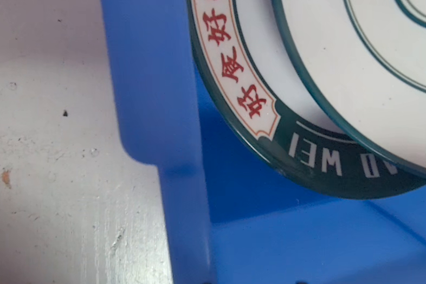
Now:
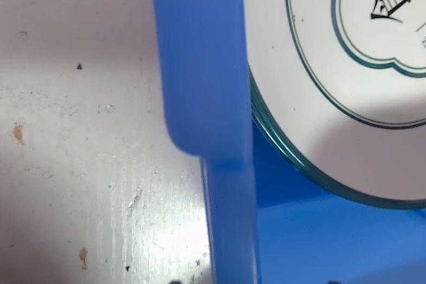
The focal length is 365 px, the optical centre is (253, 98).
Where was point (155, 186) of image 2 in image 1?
[138, 225]
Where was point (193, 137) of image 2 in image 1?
moved
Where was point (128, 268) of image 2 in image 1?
out of view
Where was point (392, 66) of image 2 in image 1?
moved
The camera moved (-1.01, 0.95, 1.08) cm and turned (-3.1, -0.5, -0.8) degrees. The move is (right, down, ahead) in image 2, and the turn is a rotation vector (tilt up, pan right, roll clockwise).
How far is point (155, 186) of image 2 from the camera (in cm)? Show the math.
Same point in image 1: (138, 225)
Lens distortion: small, but non-square pixels can throw off triangulation
Depth: about 18.1 cm
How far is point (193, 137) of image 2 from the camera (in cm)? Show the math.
Same point in image 1: it moved, so can't triangulate
Depth: about 8.3 cm
